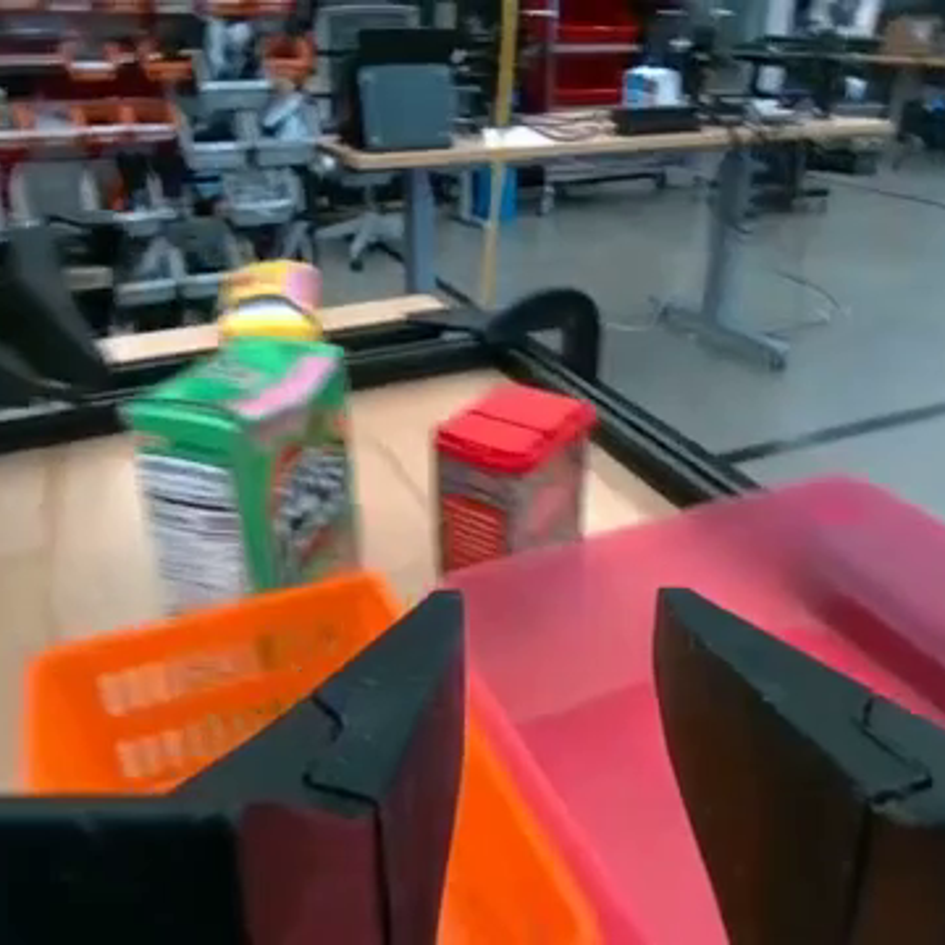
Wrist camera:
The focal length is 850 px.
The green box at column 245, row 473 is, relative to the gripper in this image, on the left.
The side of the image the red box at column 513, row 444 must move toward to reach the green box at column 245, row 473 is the left.
